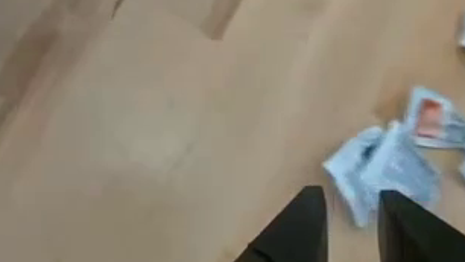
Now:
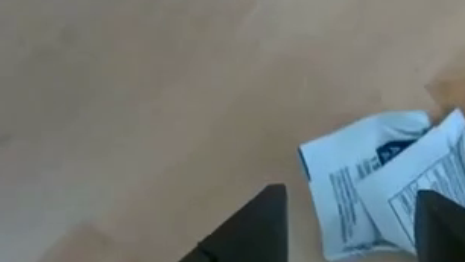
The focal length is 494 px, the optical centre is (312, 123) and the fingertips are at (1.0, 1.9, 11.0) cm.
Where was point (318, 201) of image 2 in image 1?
[343, 190]
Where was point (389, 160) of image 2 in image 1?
[371, 158]
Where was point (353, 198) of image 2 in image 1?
[361, 184]
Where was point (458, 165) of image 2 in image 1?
[406, 148]
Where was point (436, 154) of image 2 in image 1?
[393, 146]
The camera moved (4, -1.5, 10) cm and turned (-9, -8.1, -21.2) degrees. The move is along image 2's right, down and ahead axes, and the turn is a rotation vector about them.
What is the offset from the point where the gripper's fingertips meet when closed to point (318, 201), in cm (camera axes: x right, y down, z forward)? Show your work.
Match in image 1: (343, 190)
Lens distortion: small
With the camera's turn undone = (343, 190) rotated by (9, 8.1, 21.2) degrees = (400, 134)
Shift in x = 400 - 318 = 82 px
Pixels from centre = 400 - 312 = 88 px
Depth = (focal length * move right - pixels from centre * move ahead) / shift = (494 * 4 - 88 * 10) / 82 = (1976 - 880) / 82 = 1096 / 82 = 13.4 cm
Right of the camera = (x - centre x) * depth / focal length = (318 - 312) * 13.4 / 494 = 0.2 cm
Down from the camera = (y - centre y) * depth / focal length = (201 - 123) * 13.4 / 494 = 2.1 cm
From the fingertips = (right, down, depth) - fingertips = (0.2, 2.1, 13.4) - (1.0, 1.9, 11.0) = (-0.8, 0.2, 2.4) cm
Between the fingers? no
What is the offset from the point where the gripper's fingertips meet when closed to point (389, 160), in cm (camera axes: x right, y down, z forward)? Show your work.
Match in image 1: (371, 158)
Lens distortion: small
With the camera's turn undone = (371, 158) rotated by (9, 8.1, 21.2) degrees = (439, 114)
Shift in x = 439 - 389 = 50 px
Pixels from centre = 439 - 312 = 127 px
Depth = (focal length * move right - pixels from centre * move ahead) / shift = (494 * 4 - 127 * 10) / 50 = (1976 - 1270) / 50 = 706 / 50 = 14.1 cm
Right of the camera = (x - centre x) * depth / focal length = (389 - 312) * 14.1 / 494 = 2.2 cm
Down from the camera = (y - centre y) * depth / focal length = (160 - 123) * 14.1 / 494 = 1.1 cm
From the fingertips = (right, down, depth) - fingertips = (2.2, 1.1, 14.1) - (1.0, 1.9, 11.0) = (1.2, -0.8, 3.1) cm
Between the fingers? no
